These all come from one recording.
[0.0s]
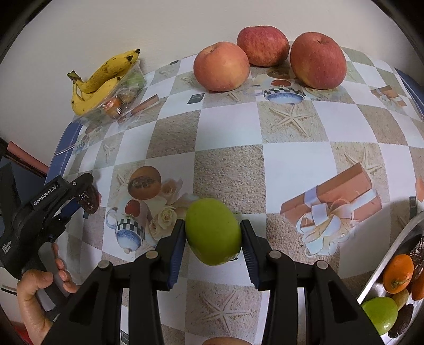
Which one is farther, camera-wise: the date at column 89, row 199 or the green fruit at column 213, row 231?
The date.
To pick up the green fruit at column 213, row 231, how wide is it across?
3.6 cm.
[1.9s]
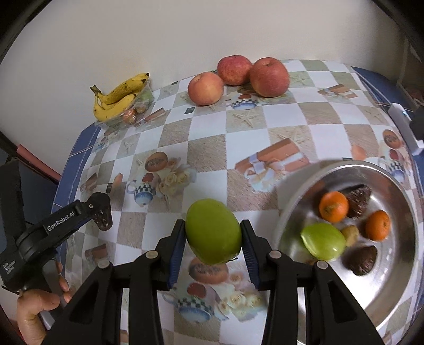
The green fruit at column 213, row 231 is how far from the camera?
10.0 cm.
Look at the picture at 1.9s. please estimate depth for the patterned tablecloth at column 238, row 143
24.1 cm.
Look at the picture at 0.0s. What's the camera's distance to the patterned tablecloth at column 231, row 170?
14.7 cm.
